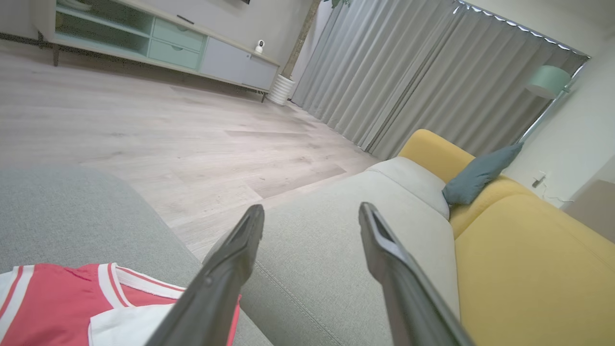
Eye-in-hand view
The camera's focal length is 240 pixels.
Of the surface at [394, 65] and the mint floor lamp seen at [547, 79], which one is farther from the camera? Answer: I'd go with the surface at [394, 65].
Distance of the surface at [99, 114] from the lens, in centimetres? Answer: Estimated at 117.6 centimetres.
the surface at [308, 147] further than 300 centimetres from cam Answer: No.
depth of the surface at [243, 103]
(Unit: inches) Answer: Around 100.9 inches.
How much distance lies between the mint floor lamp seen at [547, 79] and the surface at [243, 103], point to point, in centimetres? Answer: Estimated: 296.6 centimetres.
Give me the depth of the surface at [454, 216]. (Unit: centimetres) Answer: About 141.7 centimetres.
